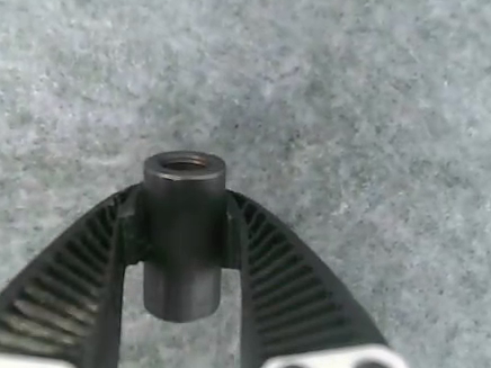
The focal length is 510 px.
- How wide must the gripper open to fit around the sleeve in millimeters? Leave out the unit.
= 19
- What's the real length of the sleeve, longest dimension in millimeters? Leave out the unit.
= 40
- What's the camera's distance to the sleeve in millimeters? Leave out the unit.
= 115
